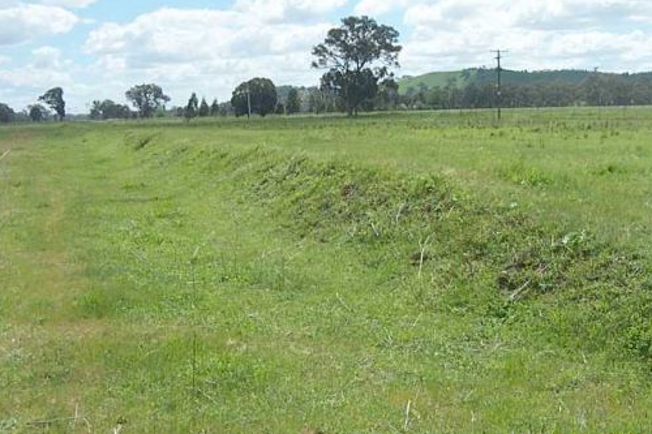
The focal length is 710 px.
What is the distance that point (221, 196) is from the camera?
19.9m

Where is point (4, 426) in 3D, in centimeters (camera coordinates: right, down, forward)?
(-274, 179, 614)

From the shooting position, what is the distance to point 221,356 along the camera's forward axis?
764 cm

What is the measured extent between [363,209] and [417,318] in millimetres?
5088

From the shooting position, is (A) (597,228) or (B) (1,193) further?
(B) (1,193)

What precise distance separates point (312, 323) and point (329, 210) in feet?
18.9

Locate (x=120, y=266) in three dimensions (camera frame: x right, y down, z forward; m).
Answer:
(-3.48, 0.84, 12.10)

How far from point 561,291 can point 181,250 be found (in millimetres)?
7202

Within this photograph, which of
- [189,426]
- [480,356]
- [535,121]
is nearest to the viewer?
[189,426]

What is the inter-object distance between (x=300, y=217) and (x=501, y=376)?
8.37 meters

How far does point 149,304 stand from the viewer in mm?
9878

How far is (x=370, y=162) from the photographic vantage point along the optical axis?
16.5m

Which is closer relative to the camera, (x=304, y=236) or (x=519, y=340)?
(x=519, y=340)

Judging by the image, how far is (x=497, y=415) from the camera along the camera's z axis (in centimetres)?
622

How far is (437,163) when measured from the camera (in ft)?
56.1

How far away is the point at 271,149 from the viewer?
22.8 meters

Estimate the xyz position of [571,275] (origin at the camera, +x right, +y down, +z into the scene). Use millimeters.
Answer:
(3035, 723, 8868)

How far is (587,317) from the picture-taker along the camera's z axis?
7.99 m

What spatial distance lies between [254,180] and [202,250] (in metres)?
6.84

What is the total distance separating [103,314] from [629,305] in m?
6.44

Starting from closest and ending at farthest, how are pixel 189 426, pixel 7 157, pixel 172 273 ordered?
pixel 189 426
pixel 172 273
pixel 7 157

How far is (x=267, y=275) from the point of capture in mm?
11135

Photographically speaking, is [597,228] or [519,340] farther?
[597,228]
